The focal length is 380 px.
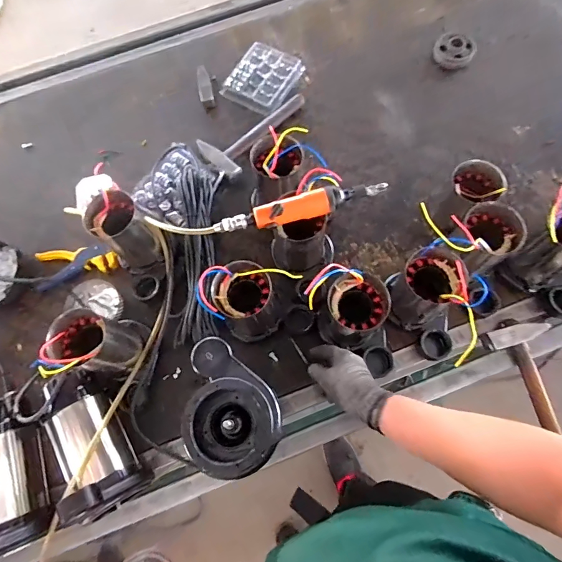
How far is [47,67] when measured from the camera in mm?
1000

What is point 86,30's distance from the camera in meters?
2.19

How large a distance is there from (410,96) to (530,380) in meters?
0.72

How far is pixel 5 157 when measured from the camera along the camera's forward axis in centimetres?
88.3

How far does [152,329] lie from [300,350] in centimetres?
28.0

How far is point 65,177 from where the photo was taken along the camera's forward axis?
0.90 meters

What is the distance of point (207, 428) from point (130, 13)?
8.532ft

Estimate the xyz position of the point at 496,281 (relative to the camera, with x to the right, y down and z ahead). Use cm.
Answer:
(41.3, 0.1, 72.5)

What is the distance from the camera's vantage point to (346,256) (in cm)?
78.2

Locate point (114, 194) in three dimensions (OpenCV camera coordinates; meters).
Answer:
(-0.296, -0.154, 0.675)

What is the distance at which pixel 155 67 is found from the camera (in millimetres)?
938

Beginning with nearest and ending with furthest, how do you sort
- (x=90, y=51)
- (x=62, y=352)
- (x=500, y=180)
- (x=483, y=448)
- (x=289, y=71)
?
(x=483, y=448)
(x=62, y=352)
(x=500, y=180)
(x=289, y=71)
(x=90, y=51)

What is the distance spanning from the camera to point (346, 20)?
1.00 m

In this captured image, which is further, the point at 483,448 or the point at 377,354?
the point at 377,354

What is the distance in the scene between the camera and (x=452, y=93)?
3.039 feet

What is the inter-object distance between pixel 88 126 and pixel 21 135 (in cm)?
15.6

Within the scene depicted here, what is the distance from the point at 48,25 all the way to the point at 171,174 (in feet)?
6.86

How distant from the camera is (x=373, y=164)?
849mm

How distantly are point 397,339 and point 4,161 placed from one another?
95.9 centimetres

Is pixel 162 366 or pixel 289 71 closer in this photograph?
pixel 162 366

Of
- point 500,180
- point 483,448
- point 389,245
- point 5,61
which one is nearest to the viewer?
point 483,448

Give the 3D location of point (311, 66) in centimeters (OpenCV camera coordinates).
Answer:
(7.6, -52.8, 93.3)

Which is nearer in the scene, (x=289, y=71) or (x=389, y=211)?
(x=389, y=211)
